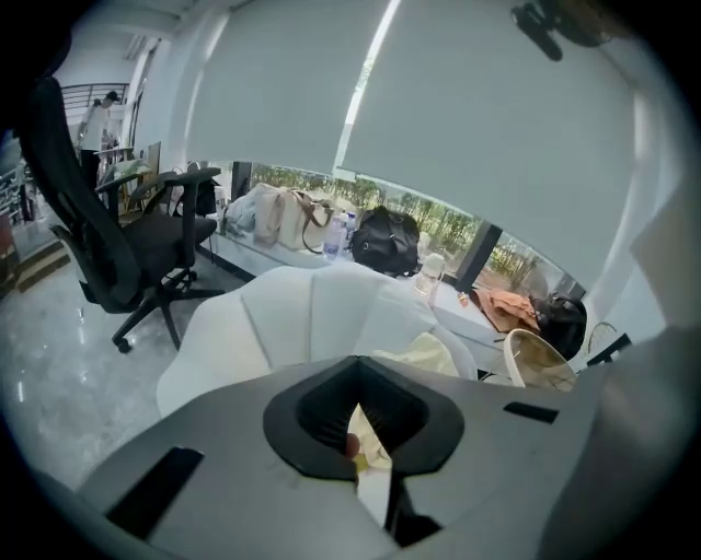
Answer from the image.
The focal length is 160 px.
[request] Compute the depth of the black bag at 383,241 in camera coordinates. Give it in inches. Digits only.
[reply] 29.2
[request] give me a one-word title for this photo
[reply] workspace
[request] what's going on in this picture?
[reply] a gripper is in front of a white scalloped chair, with bags and bottles along a window ledge and a black office chair off to the left.
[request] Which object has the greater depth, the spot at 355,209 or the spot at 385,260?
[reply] spot at 355,209
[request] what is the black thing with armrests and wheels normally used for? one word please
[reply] sitting
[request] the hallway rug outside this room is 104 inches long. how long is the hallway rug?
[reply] the hallway rug is 104 inches long.
